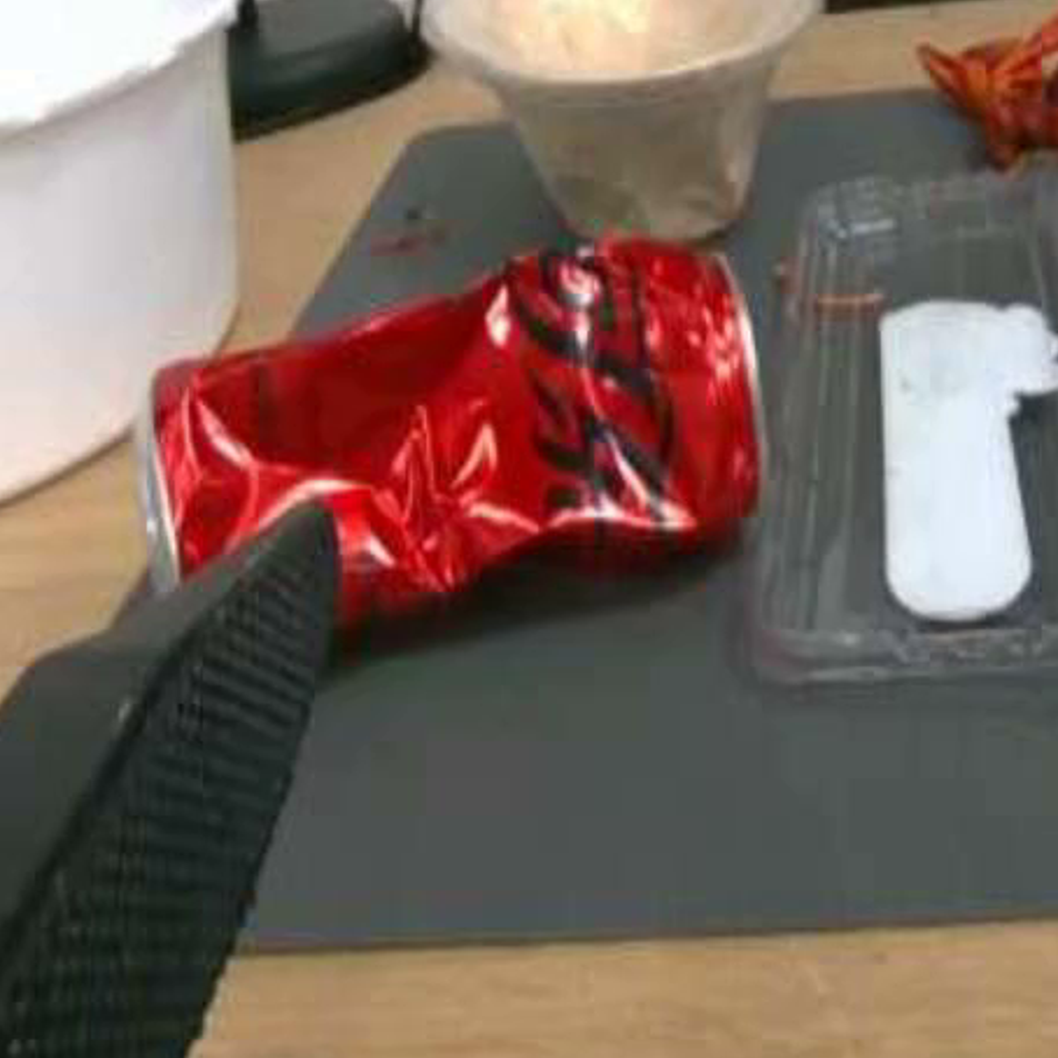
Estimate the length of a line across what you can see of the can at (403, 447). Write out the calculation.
Physical size ≈ 13.4 cm
Endpoints: (149, 506), (753, 367)
Apparent size = sqrt((753 - 149)^2 + (506 - 367)^2) = 620 px
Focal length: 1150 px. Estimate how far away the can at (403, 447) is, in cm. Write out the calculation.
Distance = focal length * physical size / apparent size = 1150 * 13.4 / 620 = 24.9 cm
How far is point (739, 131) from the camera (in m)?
0.403
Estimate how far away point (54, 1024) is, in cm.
7.2
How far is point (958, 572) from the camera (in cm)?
26.8
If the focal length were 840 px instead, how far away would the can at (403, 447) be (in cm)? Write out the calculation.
Distance = focal length * physical size / apparent size = 840 * 13.4 / 620 = 18.2 cm
